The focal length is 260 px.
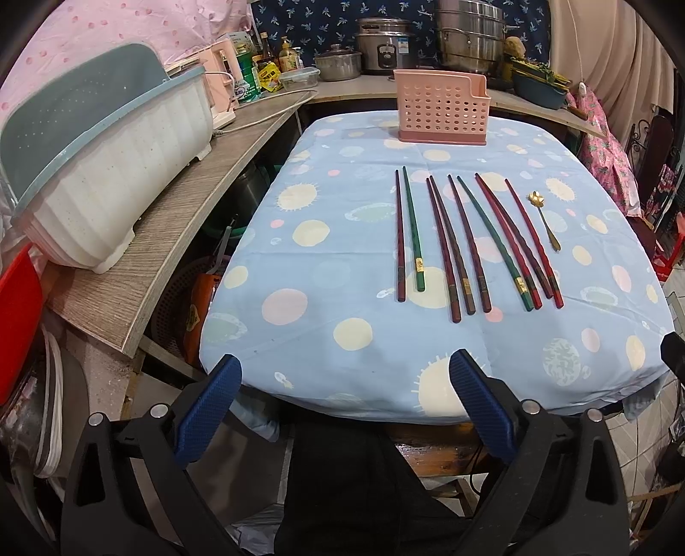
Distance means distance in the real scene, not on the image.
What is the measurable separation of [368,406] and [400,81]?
49.6cm

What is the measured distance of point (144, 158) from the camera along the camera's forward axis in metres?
0.262

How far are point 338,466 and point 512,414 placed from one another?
0.935 ft

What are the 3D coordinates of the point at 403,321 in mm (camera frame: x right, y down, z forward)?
(56, 41, 240)

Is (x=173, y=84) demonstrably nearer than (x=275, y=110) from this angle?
Yes

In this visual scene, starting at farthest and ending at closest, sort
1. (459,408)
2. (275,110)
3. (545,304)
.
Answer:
(275,110) > (545,304) > (459,408)

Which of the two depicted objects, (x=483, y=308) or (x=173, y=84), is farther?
(x=173, y=84)

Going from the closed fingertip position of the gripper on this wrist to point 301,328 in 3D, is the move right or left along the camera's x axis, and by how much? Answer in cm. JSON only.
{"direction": "left", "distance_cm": 4.0}

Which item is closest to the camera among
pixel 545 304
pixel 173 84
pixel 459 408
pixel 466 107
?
pixel 459 408

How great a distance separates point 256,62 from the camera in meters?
0.790

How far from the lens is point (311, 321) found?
0.831ft

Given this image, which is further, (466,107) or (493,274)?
(466,107)

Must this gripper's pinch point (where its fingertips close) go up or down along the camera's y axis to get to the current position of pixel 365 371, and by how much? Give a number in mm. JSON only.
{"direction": "down", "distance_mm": 47}

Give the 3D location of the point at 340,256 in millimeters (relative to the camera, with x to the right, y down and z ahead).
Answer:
(-4, -23, 300)

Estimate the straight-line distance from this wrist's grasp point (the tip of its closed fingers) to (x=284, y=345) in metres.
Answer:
0.127

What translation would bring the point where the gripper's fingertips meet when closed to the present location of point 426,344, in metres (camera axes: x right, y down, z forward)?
(0.074, 0.025, 0.092)

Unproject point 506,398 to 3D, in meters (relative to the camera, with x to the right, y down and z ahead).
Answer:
(0.055, 0.041, 0.069)

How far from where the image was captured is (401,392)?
7.89 inches

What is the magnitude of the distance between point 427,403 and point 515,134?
0.630m

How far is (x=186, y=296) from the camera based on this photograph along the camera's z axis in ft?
1.878

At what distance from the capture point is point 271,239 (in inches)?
13.23

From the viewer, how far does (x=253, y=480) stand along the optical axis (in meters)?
0.456

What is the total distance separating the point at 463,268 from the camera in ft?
0.858

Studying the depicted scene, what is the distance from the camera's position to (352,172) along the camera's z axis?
408 mm

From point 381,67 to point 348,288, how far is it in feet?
3.176

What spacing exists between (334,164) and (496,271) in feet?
1.053

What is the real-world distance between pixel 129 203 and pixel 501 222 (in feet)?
1.636
